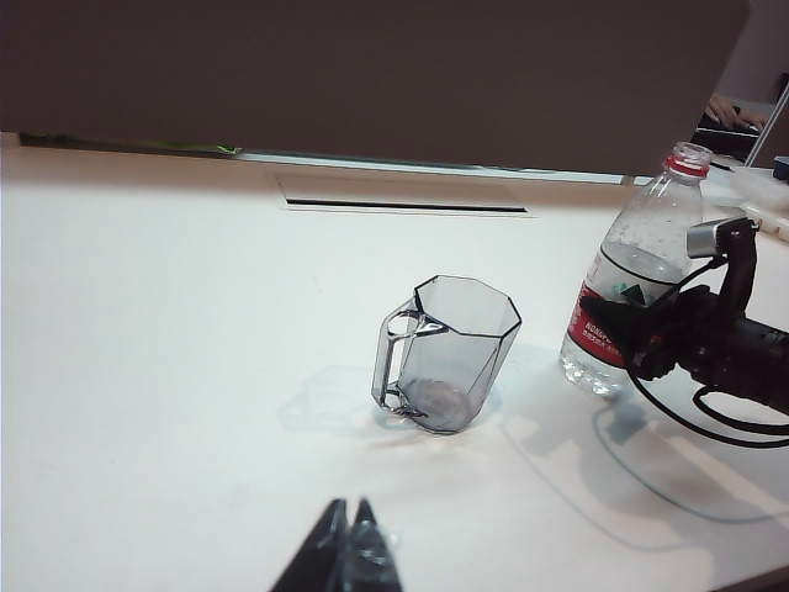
Suppose the bottle at [642, 259] stays put and the mug at [472, 320] is blown away from it. Would the mug at [472, 320] drift to the right in the photo? Answer in JSON.
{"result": "no"}

Using column numbers that increase to the right, is the column of the mug at [472, 320] the smaller number compared with the bottle at [642, 259]? Answer in JSON.
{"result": "yes"}

